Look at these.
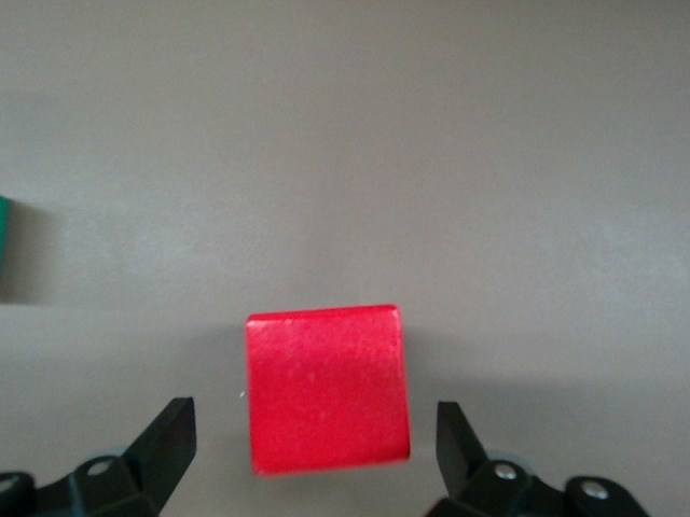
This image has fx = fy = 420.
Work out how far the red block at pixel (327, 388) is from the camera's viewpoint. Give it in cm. 13.2 cm
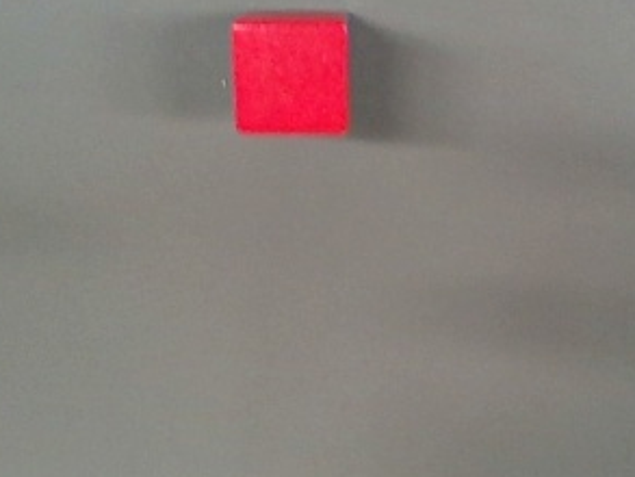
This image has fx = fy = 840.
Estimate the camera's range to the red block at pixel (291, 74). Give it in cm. 37.1 cm
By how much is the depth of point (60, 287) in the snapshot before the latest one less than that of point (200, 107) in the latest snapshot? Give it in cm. 24.5 cm
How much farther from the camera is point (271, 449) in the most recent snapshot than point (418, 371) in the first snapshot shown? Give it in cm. 30.9 cm
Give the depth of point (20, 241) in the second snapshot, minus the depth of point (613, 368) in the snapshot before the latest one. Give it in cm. 27.0 cm
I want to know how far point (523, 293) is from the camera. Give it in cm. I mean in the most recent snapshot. 48.9 cm
